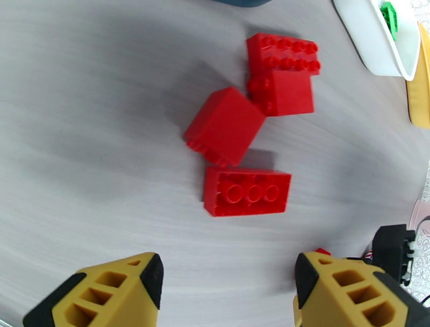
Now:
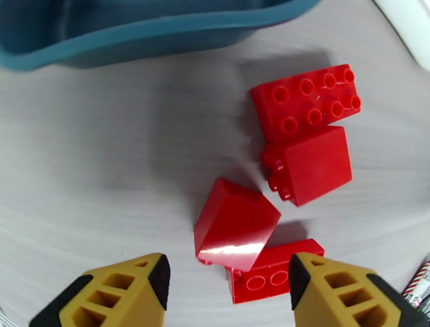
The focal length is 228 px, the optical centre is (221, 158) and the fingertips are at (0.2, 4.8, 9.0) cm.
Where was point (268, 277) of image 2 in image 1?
[246, 189]
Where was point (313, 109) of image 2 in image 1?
[291, 59]
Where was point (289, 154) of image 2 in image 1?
[276, 75]
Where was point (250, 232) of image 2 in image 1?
[242, 126]
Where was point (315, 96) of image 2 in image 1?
[292, 52]
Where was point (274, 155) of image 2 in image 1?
[263, 77]
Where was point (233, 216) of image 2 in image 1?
[232, 108]
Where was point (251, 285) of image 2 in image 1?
[230, 195]
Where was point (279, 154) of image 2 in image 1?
[267, 75]
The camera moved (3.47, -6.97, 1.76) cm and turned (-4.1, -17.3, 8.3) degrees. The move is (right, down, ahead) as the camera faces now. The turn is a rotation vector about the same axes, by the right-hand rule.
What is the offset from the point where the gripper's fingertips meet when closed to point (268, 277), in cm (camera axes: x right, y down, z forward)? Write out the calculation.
In image 1: (246, 189)
Lens distortion: too large to triangulate
Estimated depth ≈ 12.5 cm
Right of the camera ≈ 2.9 cm
Down from the camera ≈ 7.4 cm
Offset = (right, down, depth) − fingertips = (2.9, 7.4, 12.5) − (0.2, 4.8, 9.0) = (2.7, 2.6, 3.5) cm
Between the fingers? no
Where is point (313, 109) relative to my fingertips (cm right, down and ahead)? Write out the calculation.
In image 1: (291, 59)
Lens distortion: too large to triangulate
Estimated depth ≈ 10.8 cm
Right of the camera ≈ 4.7 cm
Down from the camera ≈ -2.5 cm
Offset = (right, down, depth) − fingertips = (4.7, -2.5, 10.8) − (0.2, 4.8, 9.0) = (4.5, -7.3, 1.8) cm
Between the fingers? no
